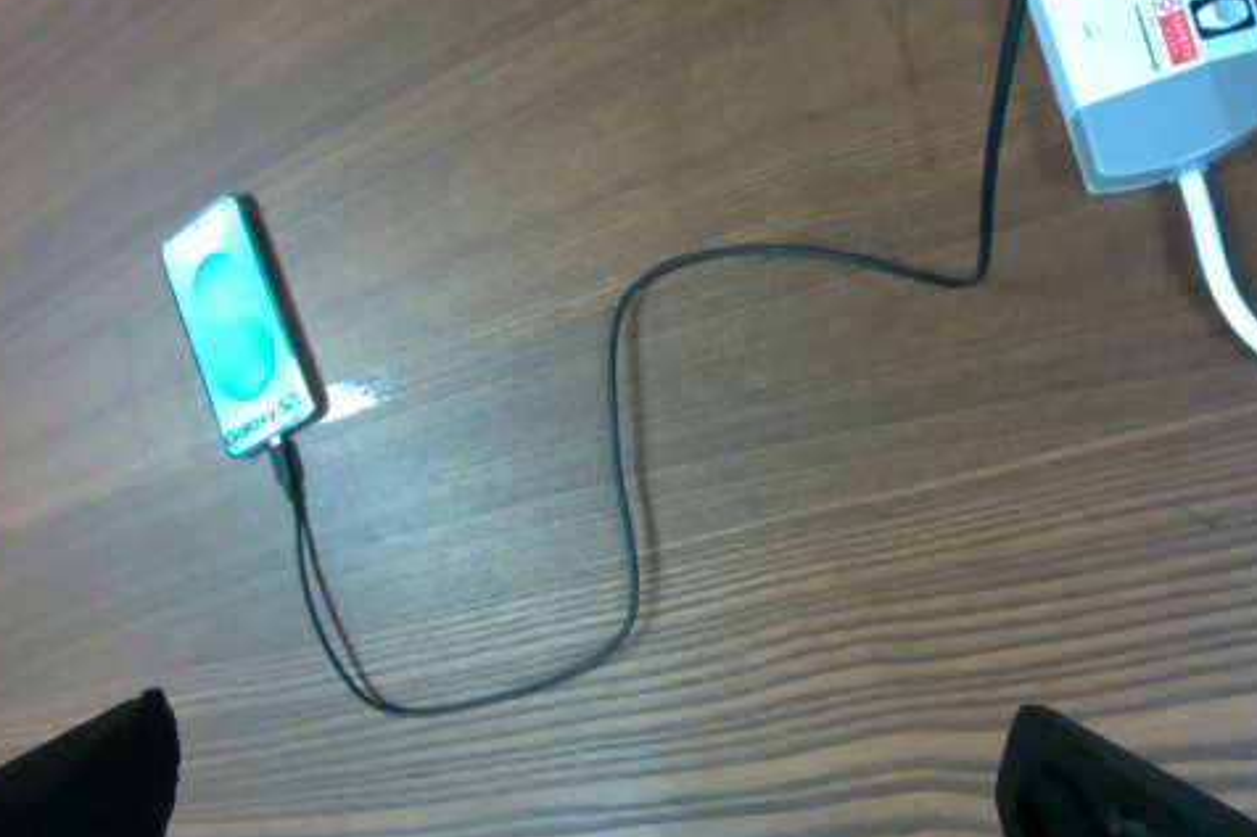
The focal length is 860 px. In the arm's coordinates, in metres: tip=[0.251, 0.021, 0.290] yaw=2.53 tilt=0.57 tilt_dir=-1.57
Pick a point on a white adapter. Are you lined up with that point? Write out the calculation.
White adapter: pixel (1152, 25)
Where the gripper would land: (832, 532)
Offset right in the image ~ 0.119 m
Offset up in the image ~ 0.192 m
Image right, in the arm's axes = (cos(yaw), sin(yaw)) = (cos(2.53), sin(2.53)) = (-0.819, 0.574)
Image up, in the arm's axes = (-sin(yaw), cos(yaw)) = (-0.574, -0.819)
Move = offset right * image right + offset up * image up = 0.119 * (-0.819, 0.574) + 0.192 * (-0.574, -0.819) = (-0.208, -0.089) m
Target = tip + move = (0.251, 0.021) + (-0.208, -0.089) = (0.043, -0.068) m
Distance to move = sqrt((-0.208)**2 + (-0.089)**2) = 0.226 m
Lined up (within 0.02 m)? 0.226 >= 0.02, so no
